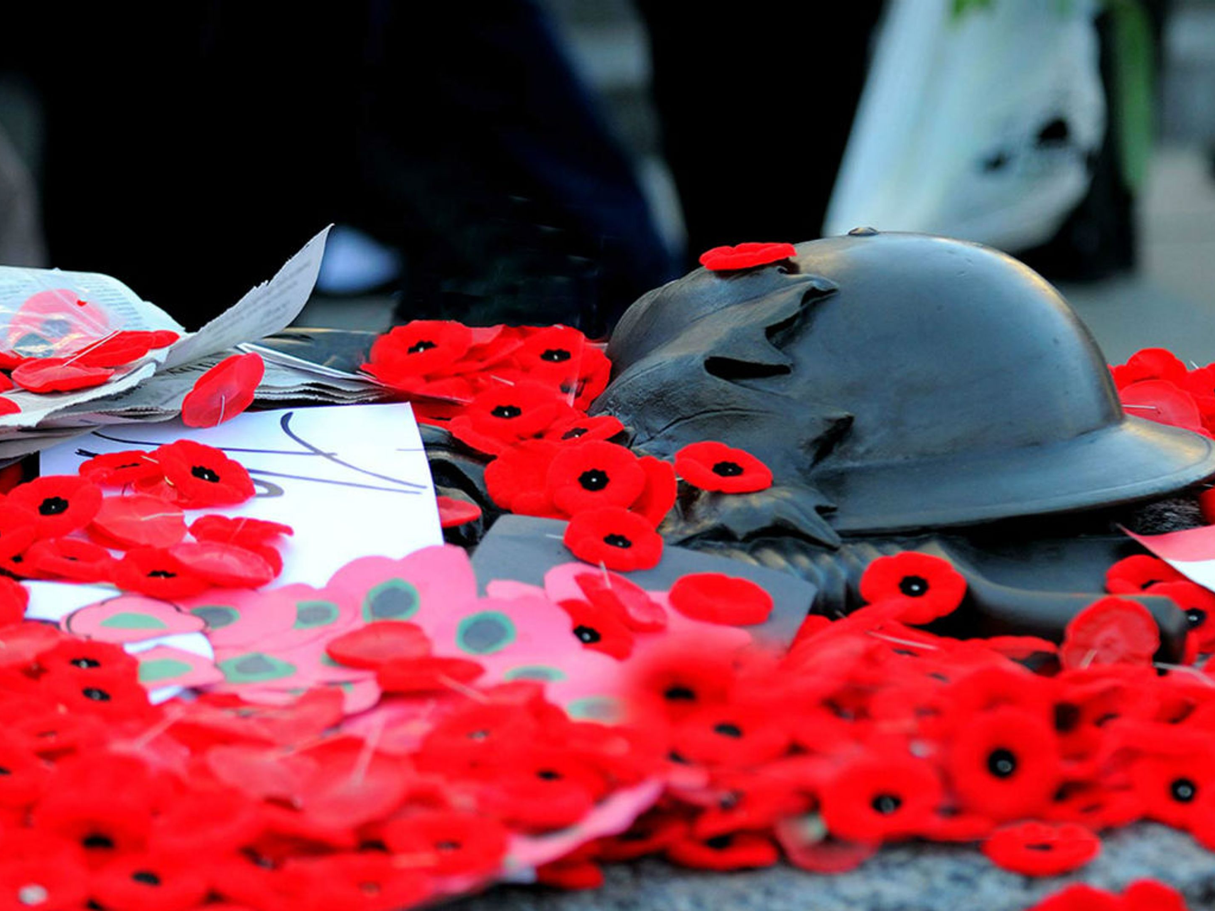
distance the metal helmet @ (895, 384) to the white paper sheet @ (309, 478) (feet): 1
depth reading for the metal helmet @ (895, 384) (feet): 4
